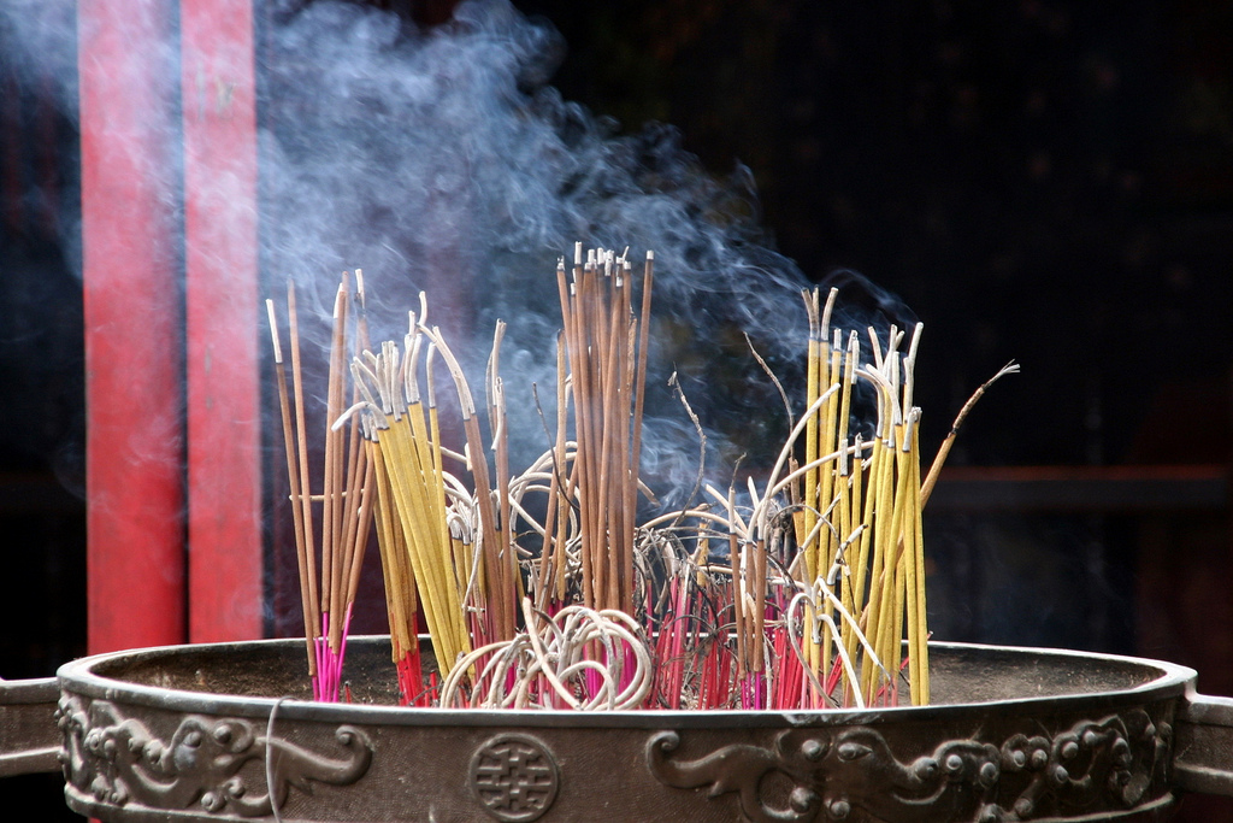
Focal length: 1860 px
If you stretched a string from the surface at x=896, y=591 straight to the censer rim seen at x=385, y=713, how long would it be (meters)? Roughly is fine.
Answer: ~0.4 metres
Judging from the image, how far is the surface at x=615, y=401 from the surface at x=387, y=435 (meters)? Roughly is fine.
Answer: ~0.2 metres
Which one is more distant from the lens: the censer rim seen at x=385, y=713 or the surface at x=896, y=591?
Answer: The surface at x=896, y=591
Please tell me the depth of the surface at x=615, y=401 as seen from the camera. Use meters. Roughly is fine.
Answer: ~1.4 metres
